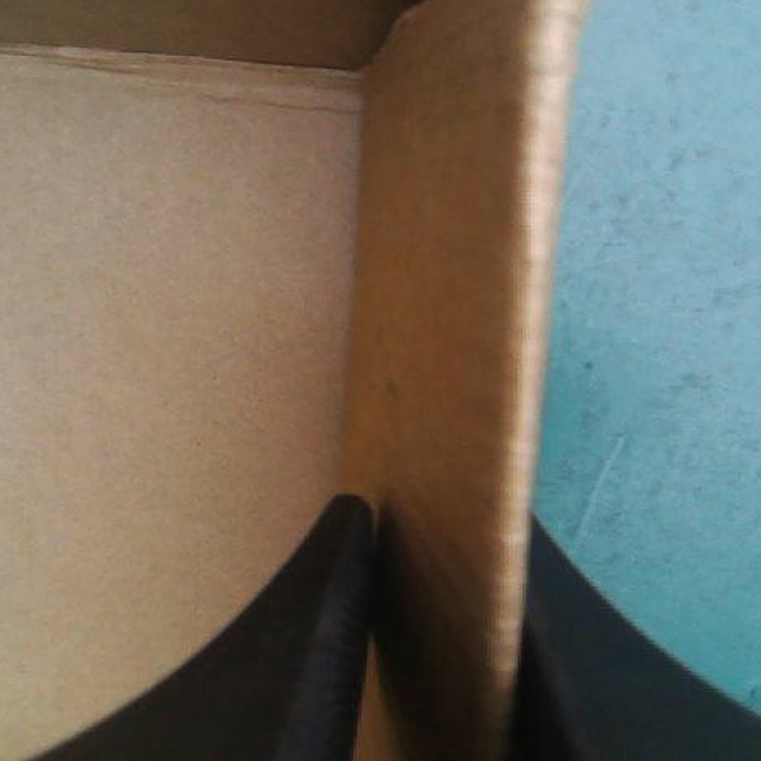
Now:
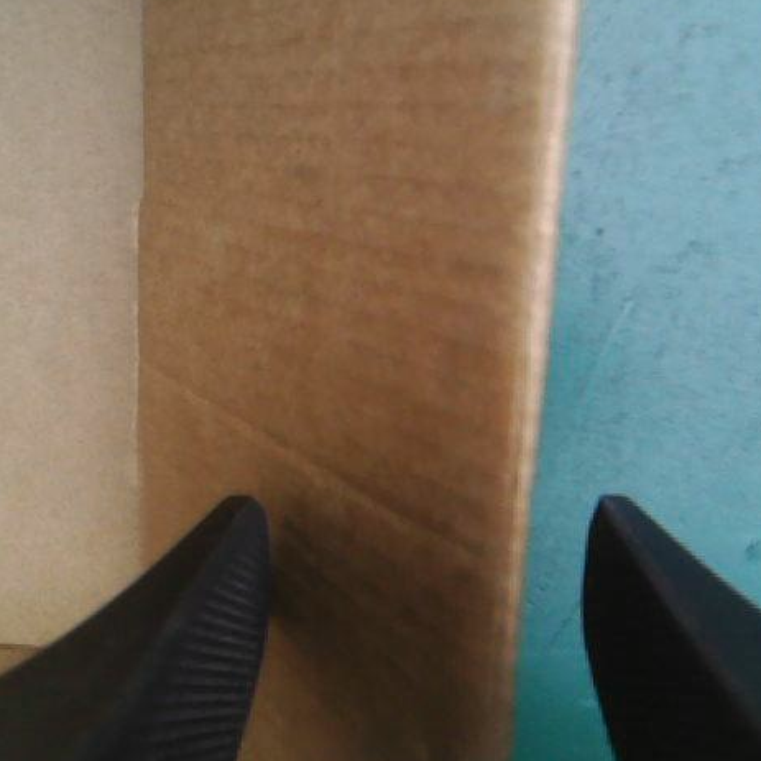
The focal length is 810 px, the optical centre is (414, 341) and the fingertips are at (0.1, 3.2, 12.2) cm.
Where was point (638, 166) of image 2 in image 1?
[627, 298]
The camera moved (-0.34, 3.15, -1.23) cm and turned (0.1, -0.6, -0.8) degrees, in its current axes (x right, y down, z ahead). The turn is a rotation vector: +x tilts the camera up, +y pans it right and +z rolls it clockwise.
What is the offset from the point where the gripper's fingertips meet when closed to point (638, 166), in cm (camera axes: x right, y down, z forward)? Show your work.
In image 1: (627, 298)
Lens distortion: small
Corrected for the turn = (627, 298) rotated by (-0.1, 0.6, 0.8) degrees = (637, 302)
Shift in y = 302 − 166 = 136 px
Pixels from centre = 302 − 341 = -39 px
Depth = (focal length × move down − pixels from centre × move ahead) / shift = (810 × 3.15 − (-39) × (-1.23)) / 136 = (2551.5 − 47.97) / 136 = 2503.53 / 136 = 18.4 cm
Right of the camera = (x − centre x) × depth / focal length = (638 − 414) × 18.4 / 810 = 5.1 cm
Down from the camera = (y − centre y) × depth / focal length = (166 − 341) × 18.4 / 810 = -4.0 cm
From the fingertips = (right, down, depth) − fingertips = (5.1, -4.0, 18.4) − (0.1, 3.2, 12.2) = (5.0, -7.2, 6.2) cm
If I closed now, would that point be between the fingertips? no
